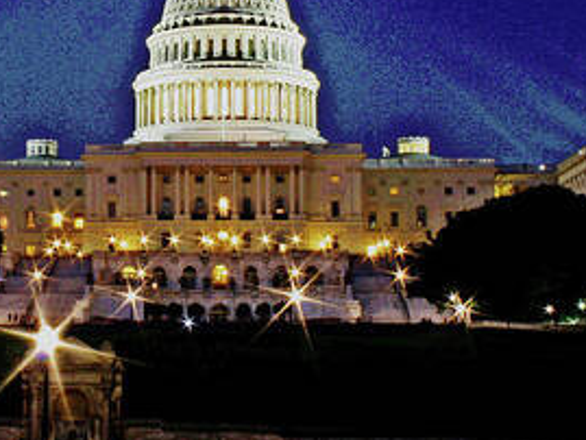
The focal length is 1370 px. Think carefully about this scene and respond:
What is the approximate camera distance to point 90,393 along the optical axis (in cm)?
2955

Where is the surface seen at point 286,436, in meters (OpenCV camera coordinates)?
(-0.16, 4.76, 30.47)

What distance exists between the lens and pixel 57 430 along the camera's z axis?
29.0 meters

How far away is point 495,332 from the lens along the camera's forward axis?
68.1m

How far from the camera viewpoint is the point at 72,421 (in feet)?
95.7

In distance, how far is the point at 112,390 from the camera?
29805 mm

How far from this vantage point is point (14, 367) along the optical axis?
42.8 meters

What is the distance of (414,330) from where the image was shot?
7615cm

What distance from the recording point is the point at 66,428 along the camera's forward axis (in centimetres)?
2910

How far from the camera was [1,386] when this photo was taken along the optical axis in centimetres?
3811
